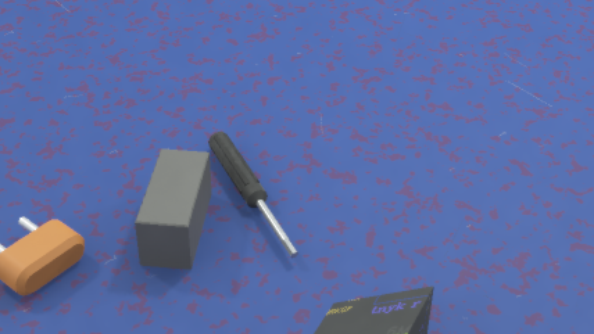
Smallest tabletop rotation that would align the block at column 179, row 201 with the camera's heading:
5 degrees
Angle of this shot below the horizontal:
40 degrees
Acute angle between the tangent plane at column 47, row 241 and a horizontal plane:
1 degree
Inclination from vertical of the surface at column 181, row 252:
0 degrees
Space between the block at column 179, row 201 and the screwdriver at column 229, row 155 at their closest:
11 millimeters
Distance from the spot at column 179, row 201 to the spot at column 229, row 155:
61 millimeters
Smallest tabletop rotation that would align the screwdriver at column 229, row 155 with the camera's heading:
26 degrees
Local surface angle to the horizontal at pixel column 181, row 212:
0 degrees
